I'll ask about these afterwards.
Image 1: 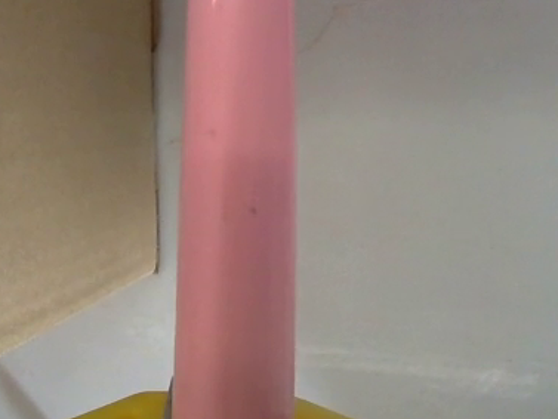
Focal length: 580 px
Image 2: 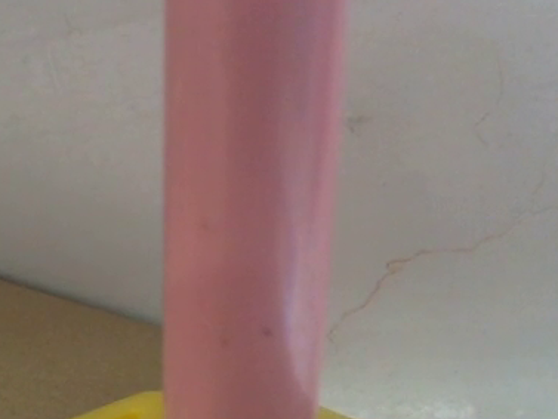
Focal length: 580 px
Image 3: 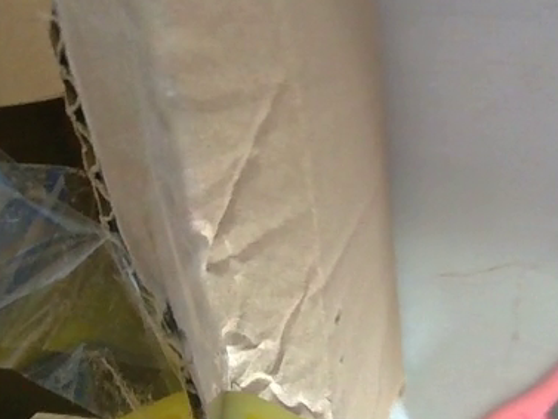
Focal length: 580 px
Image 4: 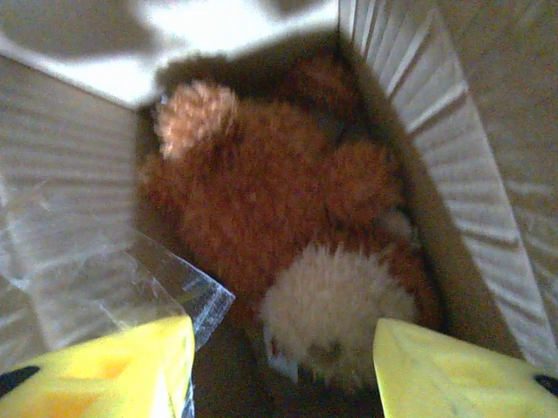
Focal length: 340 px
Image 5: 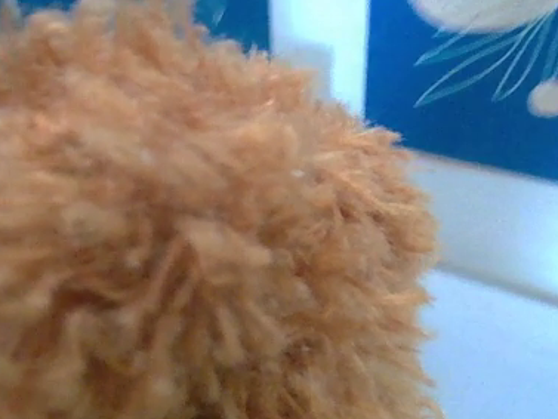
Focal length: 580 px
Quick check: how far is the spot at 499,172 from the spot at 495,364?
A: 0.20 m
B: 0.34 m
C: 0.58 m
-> A: 0.20 m
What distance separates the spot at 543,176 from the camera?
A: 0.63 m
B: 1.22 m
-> A: 0.63 m
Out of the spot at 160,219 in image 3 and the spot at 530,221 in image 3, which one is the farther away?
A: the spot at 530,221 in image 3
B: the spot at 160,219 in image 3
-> A: the spot at 530,221 in image 3
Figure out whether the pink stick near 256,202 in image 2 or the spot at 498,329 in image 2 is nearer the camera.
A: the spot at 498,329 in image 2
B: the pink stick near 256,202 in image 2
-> B: the pink stick near 256,202 in image 2
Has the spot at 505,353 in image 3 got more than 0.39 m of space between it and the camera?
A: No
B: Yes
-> A: No
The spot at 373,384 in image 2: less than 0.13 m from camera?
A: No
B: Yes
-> A: No
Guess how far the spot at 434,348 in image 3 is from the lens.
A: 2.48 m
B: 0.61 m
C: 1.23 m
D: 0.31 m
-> D: 0.31 m
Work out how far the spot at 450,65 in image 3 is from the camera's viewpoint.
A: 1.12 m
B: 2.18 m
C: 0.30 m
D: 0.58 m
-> C: 0.30 m
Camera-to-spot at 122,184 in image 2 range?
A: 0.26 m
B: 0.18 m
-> B: 0.18 m
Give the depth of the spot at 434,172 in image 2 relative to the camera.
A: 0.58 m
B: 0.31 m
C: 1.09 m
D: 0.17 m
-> D: 0.17 m
